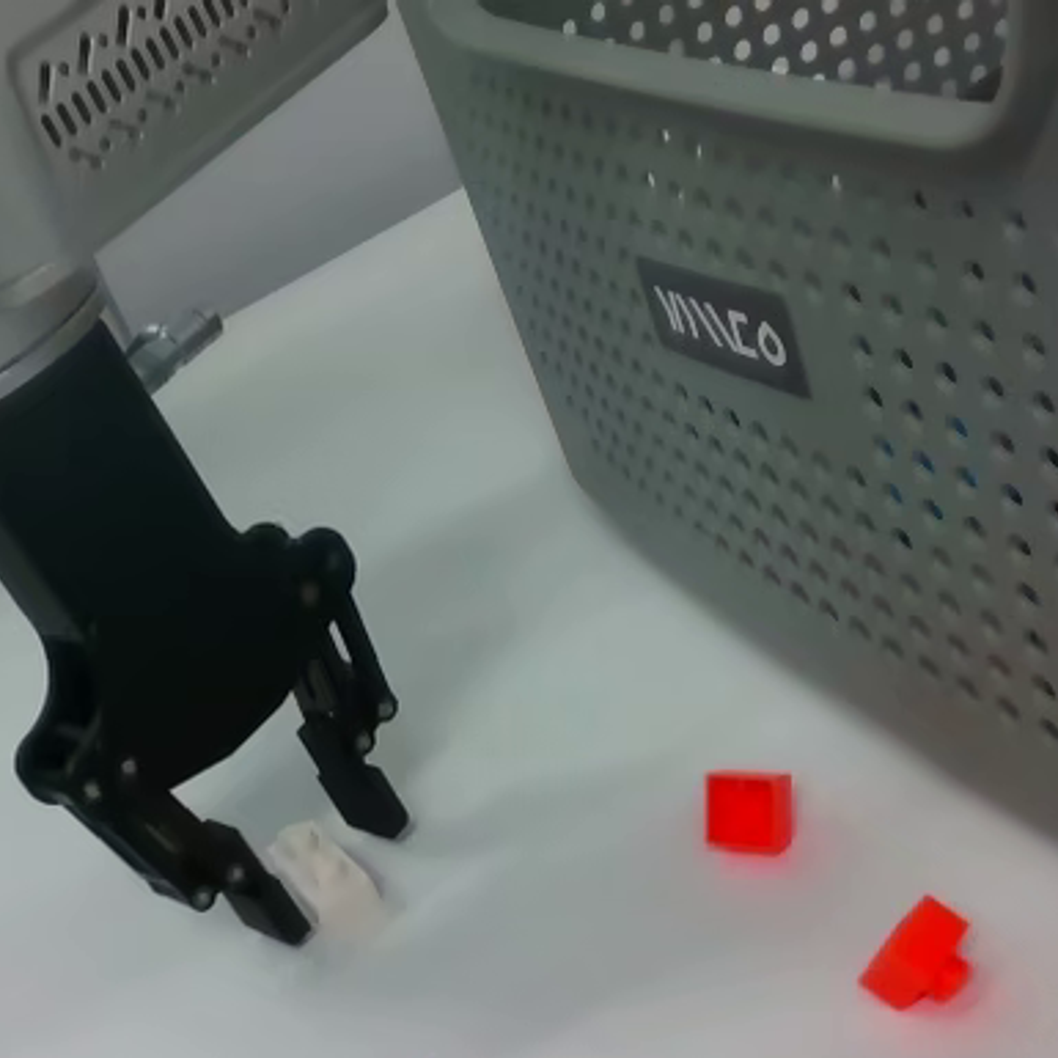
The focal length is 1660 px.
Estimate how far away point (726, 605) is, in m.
0.413
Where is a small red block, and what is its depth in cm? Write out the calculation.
Pixel: (748, 803)
Edges: (707, 813), (792, 813)
Span in pixels = 792 − 707 = 85 px
Actual span ≈ 1.8 cm
Distance = focal length × actual span / span in pixels = 1660 × 1.8 / 85 = 35.2 cm
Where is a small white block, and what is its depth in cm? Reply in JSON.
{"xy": [320, 872], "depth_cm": 41.5}
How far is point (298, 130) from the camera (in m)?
0.774
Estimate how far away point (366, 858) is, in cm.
41.2
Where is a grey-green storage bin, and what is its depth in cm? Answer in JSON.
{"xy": [820, 248], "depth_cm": 28.4}
